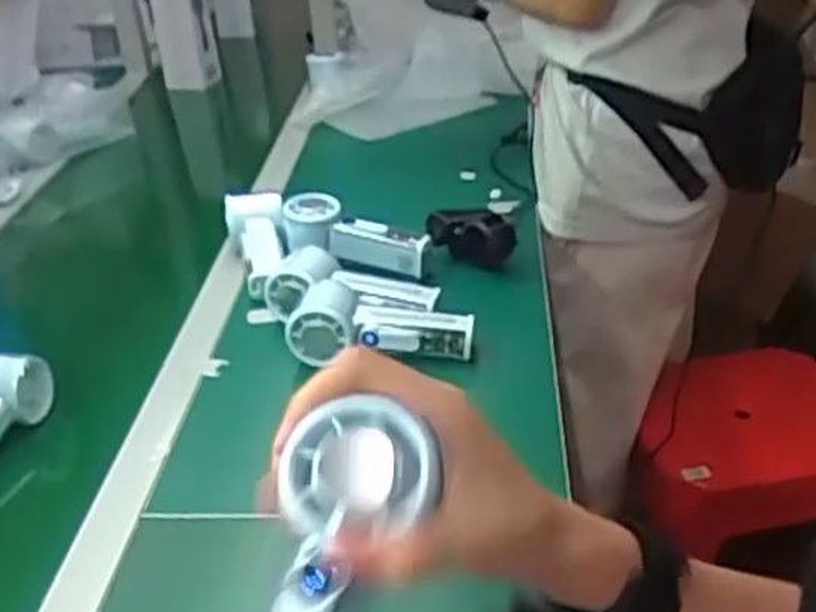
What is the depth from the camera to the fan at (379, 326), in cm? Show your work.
Opposite edges: (284, 325), (473, 318)
Real size across the view: about 15.9 cm
Size in the image = sqrt((473 - 284)^2 + (325 - 318)^2) = 189 px
Focal length: about 920 px
Distance from the camera = focal length * real size / size in the image = 920 * 15.9 / 189 = 77.4 cm
